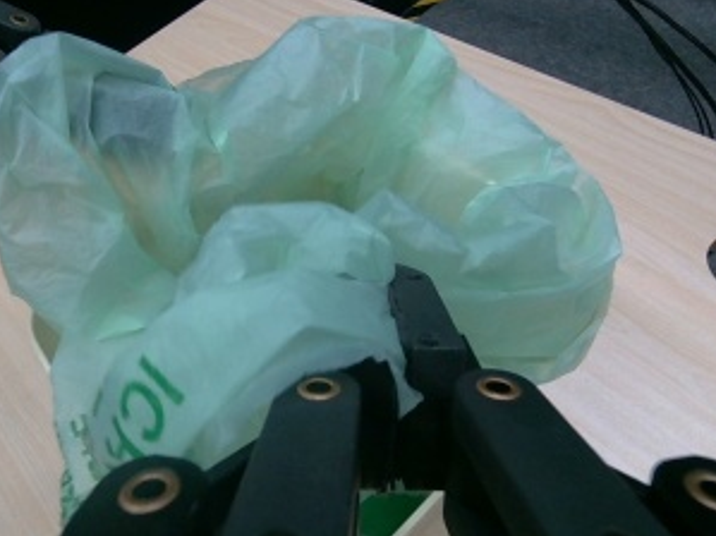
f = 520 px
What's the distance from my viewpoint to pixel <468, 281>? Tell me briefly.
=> Depth: 14.2 centimeters.
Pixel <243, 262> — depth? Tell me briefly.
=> Maybe 10.6 centimeters.
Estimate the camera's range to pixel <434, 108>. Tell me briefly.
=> I'd estimate 18.0 centimeters.
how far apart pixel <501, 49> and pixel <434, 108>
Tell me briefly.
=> Best guess: 140.8 centimeters.
